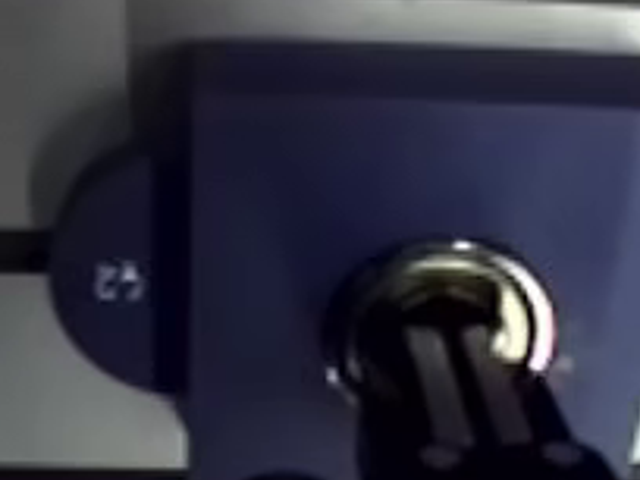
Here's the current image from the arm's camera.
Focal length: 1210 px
Q1. Tell me which of the surface at (54, 421) and the surface at (525, 214) sits nearer to the lens.
A1. The surface at (525, 214).

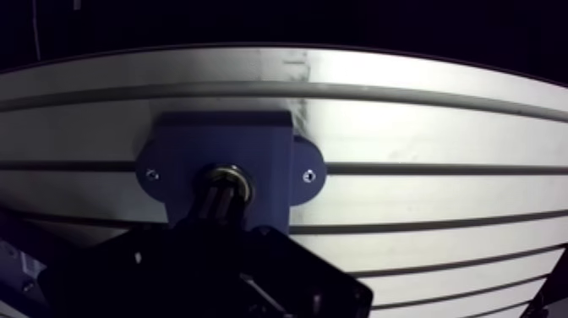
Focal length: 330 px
Q2. Tell me which of the surface at (39, 186) and the surface at (357, 83) sits nearer to the lens.
A2. The surface at (357, 83).

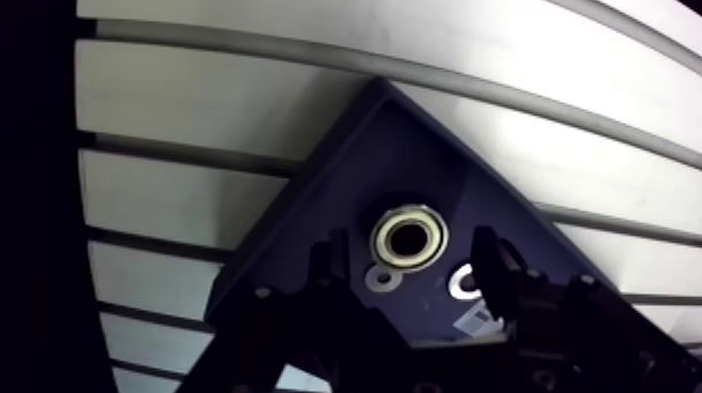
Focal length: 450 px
Q3. Tell me which of the surface at (422, 132) and the surface at (593, 251) sits nearer to the lens.
A3. The surface at (422, 132).

